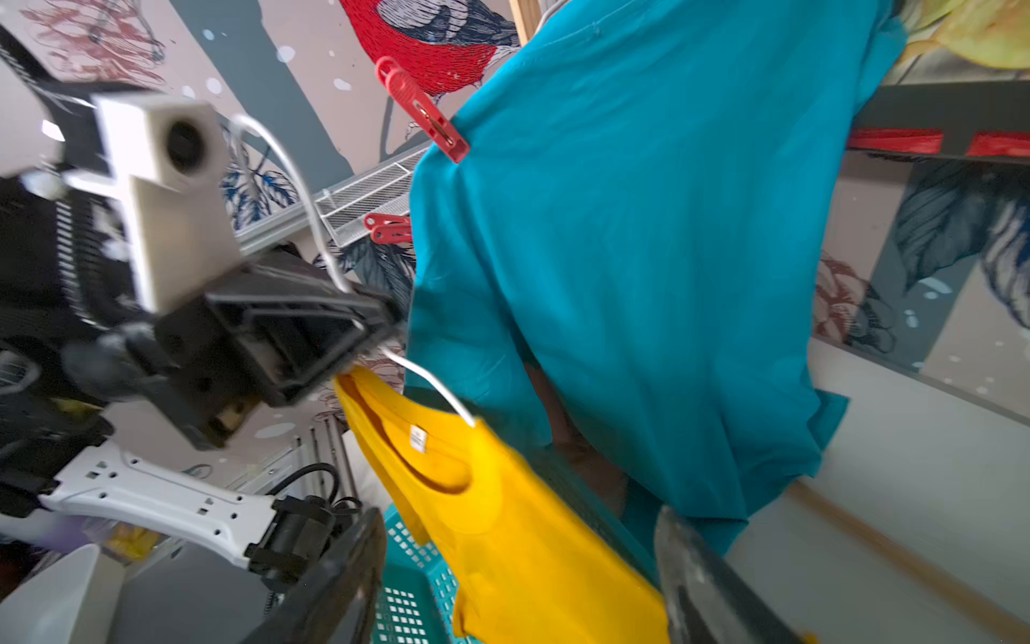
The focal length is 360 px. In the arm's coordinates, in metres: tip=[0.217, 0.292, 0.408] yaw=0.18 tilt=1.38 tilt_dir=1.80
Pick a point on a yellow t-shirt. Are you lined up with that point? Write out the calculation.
Yellow t-shirt: pixel (549, 586)
Going straight down, the gripper lands: below the picture
Error right in the picture: about -0.008 m
Error up in the picture: about 0.015 m
Picture right, in the arm's axes = (cos(yaw), sin(yaw)) = (cos(0.18), sin(0.18)) = (0.984, 0.179)
Picture up, in the arm's axes = (-sin(yaw), cos(yaw)) = (-0.179, 0.984)
Move = error right * picture right + error up * picture up = -0.008 * (0.984, 0.179) + 0.015 * (-0.179, 0.984) = (-0.011, 0.013) m
New position = tip + move = (0.217, 0.292) + (-0.011, 0.013) = (0.206, 0.305) m
Distance to move = sqrt((-0.011)^2 + 0.013^2) = 0.017 m
Lined up (within 0.02 m)? 0.017 < 0.02, so yes
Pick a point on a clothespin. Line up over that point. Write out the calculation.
Clothespin: pixel (395, 79)
Going straight down, the gripper lands: below the picture
Error right in the picture: about -0.038 m
Error up in the picture: about 0.152 m
Picture right, in the arm's axes = (cos(yaw), sin(yaw)) = (cos(0.18), sin(0.18)) = (0.984, 0.179)
Picture up, in the arm's axes = (-sin(yaw), cos(yaw)) = (-0.179, 0.984)
Move = error right * picture right + error up * picture up = -0.038 * (0.984, 0.179) + 0.152 * (-0.179, 0.984) = (-0.065, 0.143) m
New position = tip + move = (0.217, 0.292) + (-0.065, 0.143) = (0.152, 0.435) m
Distance to move = sqrt((-0.065)^2 + 0.143^2) = 0.157 m
Lined up before the move (within 0.02 m)? 0.157 >= 0.02, so no
